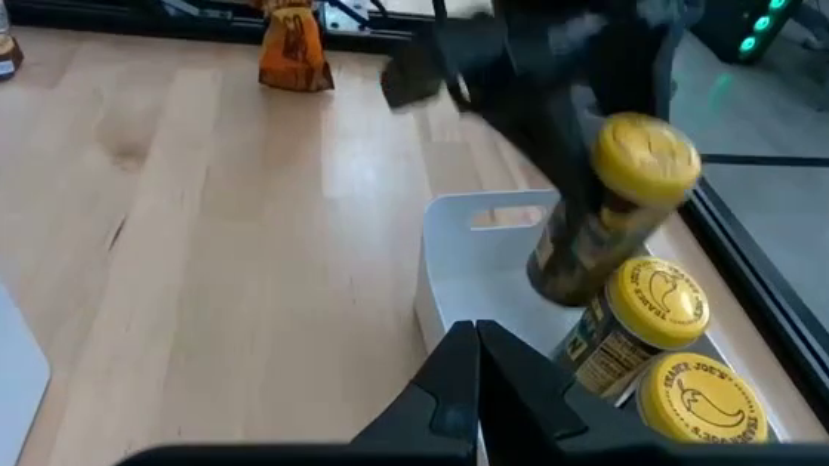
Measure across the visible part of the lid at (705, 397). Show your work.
Real span ≈ 4.9 cm
Edges: (638, 394), (756, 400)
Span in pixels = √((756 − 638)² + (400 − 394)²) = 118 px
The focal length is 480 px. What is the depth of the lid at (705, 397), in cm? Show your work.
Depth = focal length × real span ÷ span in pixels = 480 × 4.9 ÷ 118 = 19.9 cm
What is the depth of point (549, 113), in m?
0.205
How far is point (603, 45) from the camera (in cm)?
24.2
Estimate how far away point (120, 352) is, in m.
0.284
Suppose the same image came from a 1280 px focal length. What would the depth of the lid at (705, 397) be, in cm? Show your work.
Depth = focal length × real span ÷ span in pixels = 1280 × 4.9 ÷ 118 = 53.2 cm
